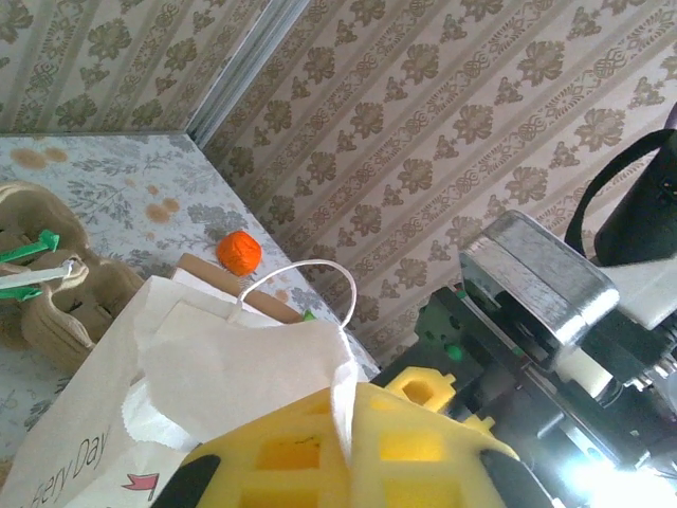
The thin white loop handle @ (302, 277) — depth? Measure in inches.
approx. 33 in
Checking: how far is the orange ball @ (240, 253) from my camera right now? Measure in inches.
approx. 27 in
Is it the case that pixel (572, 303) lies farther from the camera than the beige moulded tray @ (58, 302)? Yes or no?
no
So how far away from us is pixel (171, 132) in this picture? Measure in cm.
approx. 87 cm
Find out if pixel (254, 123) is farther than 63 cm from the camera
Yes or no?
yes
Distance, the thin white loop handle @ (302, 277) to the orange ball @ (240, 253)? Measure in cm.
approx. 19 cm
